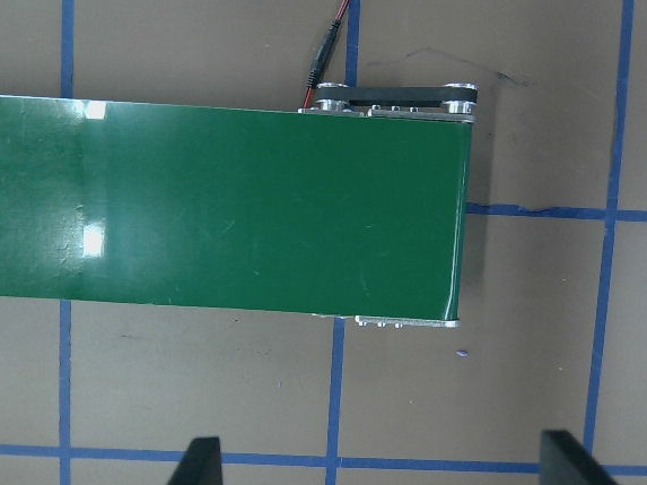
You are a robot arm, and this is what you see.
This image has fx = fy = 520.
Operator: Estimate the true distance between pixel 343,397 and pixel 122,392.
[A] 7.9 inches
[B] 2.5 inches
[C] 3.7 inches
[D] 5.4 inches
Robot: [A]
Operator: I want to know how far pixel 600,113 is from the camera.
[A] 32.2 inches
[B] 17.8 inches
Robot: [B]
Operator: How far does pixel 343,397 lie from the point of view of this shot?
[A] 10.1 inches
[B] 18.8 inches
[C] 5.5 inches
Robot: [B]
Operator: Ranking pixel 519,303 and pixel 115,256 by distance from the camera, which comes out farther?
[A] pixel 115,256
[B] pixel 519,303
Robot: [B]
Operator: What's the depth to pixel 617,293?
[A] 18.4 inches
[B] 34.3 inches
[C] 64.3 inches
[D] 120.2 inches
Robot: [A]
Operator: Estimate the camera's range to pixel 274,106.
[A] 17.9 inches
[B] 71.4 inches
[C] 35.7 inches
Robot: [A]
